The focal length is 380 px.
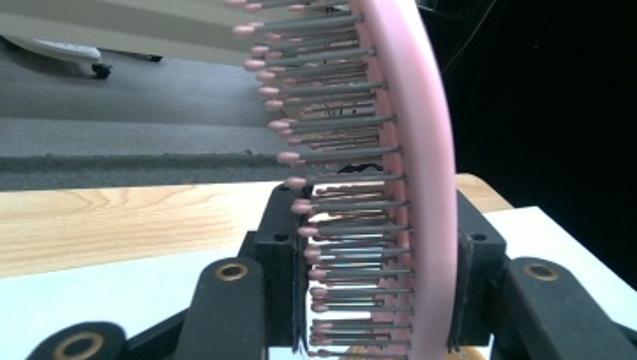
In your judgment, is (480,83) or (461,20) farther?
(480,83)

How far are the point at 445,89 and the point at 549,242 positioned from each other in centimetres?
98.5

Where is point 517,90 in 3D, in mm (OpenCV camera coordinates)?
(674, -301, 1289)

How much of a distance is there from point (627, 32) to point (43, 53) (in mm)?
1909

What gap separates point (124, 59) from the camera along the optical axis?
1801mm

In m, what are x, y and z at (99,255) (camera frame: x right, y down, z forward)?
(-0.150, 0.051, 0.261)

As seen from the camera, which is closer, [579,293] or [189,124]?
[579,293]

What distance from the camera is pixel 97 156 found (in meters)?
1.227

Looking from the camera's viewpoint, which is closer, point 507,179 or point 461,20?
point 461,20

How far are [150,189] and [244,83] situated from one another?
5.874ft

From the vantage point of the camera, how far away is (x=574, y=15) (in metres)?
1.125

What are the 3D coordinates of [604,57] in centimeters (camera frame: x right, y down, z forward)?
(78.2, -33.6, 104.0)

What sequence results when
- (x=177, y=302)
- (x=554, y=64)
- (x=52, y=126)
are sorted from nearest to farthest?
1. (x=177, y=302)
2. (x=554, y=64)
3. (x=52, y=126)

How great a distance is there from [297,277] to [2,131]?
1.466 meters

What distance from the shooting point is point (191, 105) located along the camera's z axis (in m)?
1.669

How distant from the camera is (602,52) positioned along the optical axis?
3.436 ft

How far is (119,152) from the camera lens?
4.185ft

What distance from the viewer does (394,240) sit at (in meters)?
0.080

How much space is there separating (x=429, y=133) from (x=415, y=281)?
2.9cm

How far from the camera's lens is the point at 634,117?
38.10 inches

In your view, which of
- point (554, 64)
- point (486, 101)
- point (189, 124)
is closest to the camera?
point (554, 64)

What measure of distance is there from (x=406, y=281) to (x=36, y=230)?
0.921ft

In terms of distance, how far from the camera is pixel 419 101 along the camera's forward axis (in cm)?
6.6
